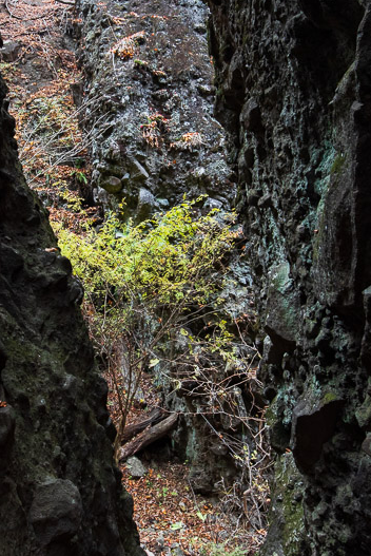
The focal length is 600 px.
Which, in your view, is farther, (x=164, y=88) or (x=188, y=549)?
(x=164, y=88)

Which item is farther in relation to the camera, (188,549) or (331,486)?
(188,549)

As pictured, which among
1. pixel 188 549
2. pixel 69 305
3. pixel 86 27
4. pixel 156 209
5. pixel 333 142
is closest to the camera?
pixel 333 142

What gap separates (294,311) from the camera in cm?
409

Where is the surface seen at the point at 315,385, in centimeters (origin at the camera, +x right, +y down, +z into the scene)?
(76, 61, 372)

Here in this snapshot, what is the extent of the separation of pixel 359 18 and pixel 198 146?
7.84 metres

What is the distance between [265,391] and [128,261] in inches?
132

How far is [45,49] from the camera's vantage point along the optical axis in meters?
12.8

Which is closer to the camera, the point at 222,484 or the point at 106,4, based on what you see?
the point at 222,484

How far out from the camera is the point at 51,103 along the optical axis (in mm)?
10486

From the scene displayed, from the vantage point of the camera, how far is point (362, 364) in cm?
328

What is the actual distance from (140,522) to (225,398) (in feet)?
6.14

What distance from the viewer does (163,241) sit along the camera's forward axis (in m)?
8.08

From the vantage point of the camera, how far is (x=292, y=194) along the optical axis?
3.98 meters

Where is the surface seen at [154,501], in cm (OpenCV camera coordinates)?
(-45, 298, 874)

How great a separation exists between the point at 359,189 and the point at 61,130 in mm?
7647

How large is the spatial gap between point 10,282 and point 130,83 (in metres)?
8.46

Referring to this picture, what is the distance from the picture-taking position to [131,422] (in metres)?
9.47

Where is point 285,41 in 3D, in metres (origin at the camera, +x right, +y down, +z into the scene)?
(0.64, -1.51, 3.67)

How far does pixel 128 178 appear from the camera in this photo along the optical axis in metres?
10.5

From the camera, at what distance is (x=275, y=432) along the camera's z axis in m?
4.71

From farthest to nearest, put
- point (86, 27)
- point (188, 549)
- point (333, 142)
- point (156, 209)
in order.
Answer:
1. point (86, 27)
2. point (156, 209)
3. point (188, 549)
4. point (333, 142)

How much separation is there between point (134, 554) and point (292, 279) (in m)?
2.15
